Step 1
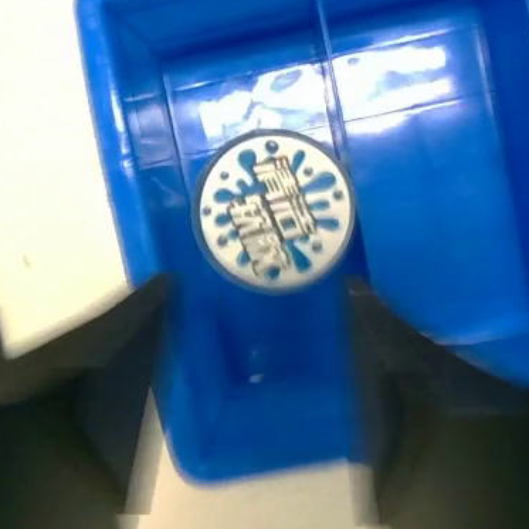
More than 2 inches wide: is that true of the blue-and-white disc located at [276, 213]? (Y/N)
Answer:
Y
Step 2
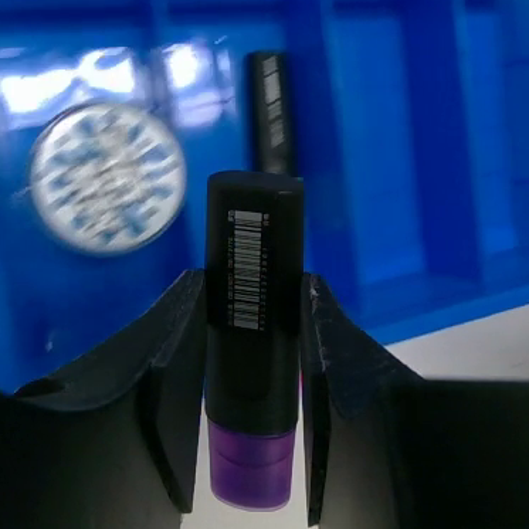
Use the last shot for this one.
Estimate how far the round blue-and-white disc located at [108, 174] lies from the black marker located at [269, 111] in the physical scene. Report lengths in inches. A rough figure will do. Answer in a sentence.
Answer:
The distance separating the black marker located at [269, 111] and the round blue-and-white disc located at [108, 174] is roughly 4 inches.
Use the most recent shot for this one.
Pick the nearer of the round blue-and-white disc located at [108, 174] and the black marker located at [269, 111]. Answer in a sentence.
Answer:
For the round blue-and-white disc located at [108, 174] versus the black marker located at [269, 111], closer to the camera is the round blue-and-white disc.
